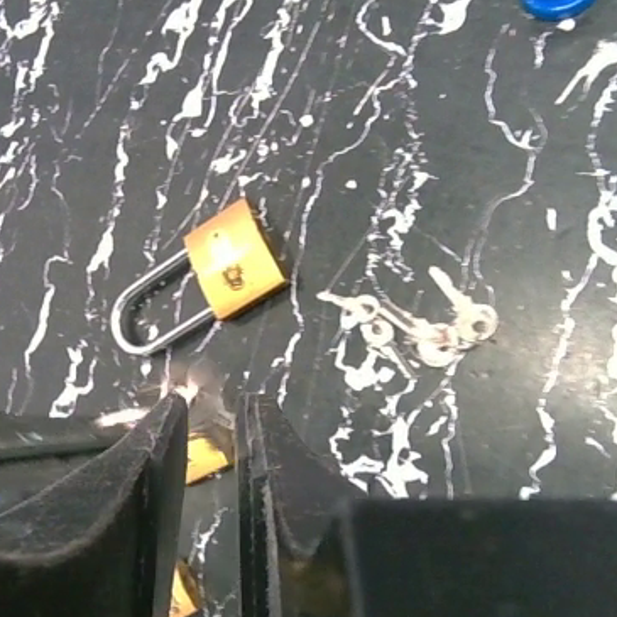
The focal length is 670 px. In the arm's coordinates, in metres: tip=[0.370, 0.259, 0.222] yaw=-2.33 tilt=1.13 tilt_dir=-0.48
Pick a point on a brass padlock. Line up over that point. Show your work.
Brass padlock: pixel (229, 252)
Going straight down, the gripper lands at: (426, 426)
Error right in the image ≈ -0.099 m
Error up in the image ≈ 0.097 m
Image right, in the arm's axes = (cos(yaw), sin(yaw)) = (cos(-2.33), sin(-2.33)) = (-0.688, -0.725)
Image up, in the arm's axes = (-sin(yaw), cos(yaw)) = (0.725, -0.688)
Move = error right × image right + error up × image up = -0.099 × (-0.688, -0.725) + 0.097 × (0.725, -0.688) = (0.138, 0.005) m
New position = tip + move = (0.370, 0.259) + (0.138, 0.005) = (0.508, 0.264) m
Distance to move = √(0.138² + 0.005²) = 0.138 m
Lined up already (within 0.02 m)? 0.138 ≥ 0.02, so no
